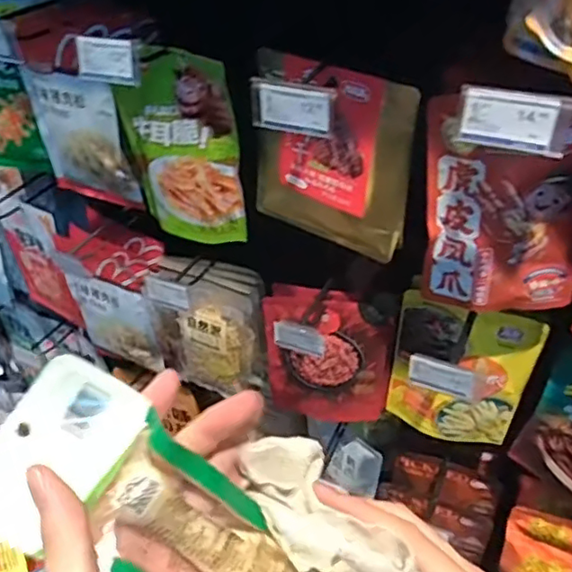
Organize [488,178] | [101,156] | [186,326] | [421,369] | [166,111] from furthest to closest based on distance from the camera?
[186,326], [101,156], [166,111], [421,369], [488,178]

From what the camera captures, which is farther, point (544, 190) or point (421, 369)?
point (421, 369)

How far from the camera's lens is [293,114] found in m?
0.541

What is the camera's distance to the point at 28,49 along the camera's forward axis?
2.575 ft

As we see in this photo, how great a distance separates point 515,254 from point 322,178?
0.730 ft

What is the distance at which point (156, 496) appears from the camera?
25.1 cm

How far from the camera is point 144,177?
823mm

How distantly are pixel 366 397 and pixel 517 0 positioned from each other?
0.559 metres

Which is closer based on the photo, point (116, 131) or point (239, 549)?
point (239, 549)

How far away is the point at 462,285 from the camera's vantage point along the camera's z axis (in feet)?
2.163

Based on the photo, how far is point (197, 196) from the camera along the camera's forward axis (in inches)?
30.48

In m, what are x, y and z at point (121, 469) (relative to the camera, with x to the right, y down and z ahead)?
(-0.070, 0.079, 0.257)

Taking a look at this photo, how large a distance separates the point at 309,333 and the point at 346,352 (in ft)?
0.453

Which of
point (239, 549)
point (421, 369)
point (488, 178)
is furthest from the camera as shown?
point (421, 369)

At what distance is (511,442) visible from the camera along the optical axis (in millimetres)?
876

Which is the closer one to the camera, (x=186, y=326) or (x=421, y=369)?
(x=421, y=369)

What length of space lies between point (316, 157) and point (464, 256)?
0.194 metres

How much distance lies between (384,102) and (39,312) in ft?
3.025

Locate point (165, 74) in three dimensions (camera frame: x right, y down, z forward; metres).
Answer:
(-0.143, -0.251, 0.712)

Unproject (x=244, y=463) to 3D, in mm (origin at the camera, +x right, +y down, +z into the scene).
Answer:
(-21, 88, 296)

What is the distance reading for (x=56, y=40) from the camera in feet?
2.504

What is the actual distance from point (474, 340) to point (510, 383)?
81mm

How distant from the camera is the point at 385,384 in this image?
890 mm
